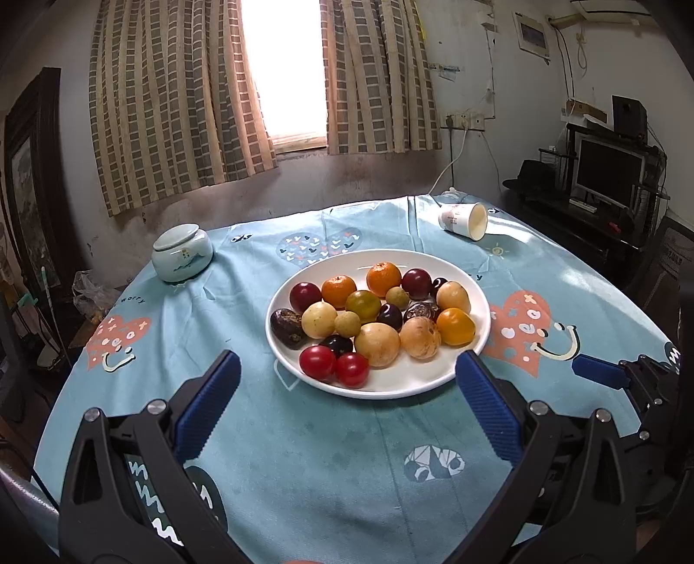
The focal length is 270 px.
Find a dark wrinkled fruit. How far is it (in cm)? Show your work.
Position in the image: (285, 322)
Opposite edges: (274, 312), (304, 342)
Apparent span = sqrt((304 - 274)^2 + (342 - 312)^2) = 42 px
Physical span: about 4.6 cm
Depth = focal length * physical span / apparent span = 270 * 4.6 / 42 = 29.6 cm
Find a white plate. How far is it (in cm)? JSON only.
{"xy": [408, 376], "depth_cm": 23.7}
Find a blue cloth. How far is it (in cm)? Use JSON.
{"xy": [321, 477], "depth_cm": 16.7}
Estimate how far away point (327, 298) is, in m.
0.33
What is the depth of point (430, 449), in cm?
17.6
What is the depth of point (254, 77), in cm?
80.5
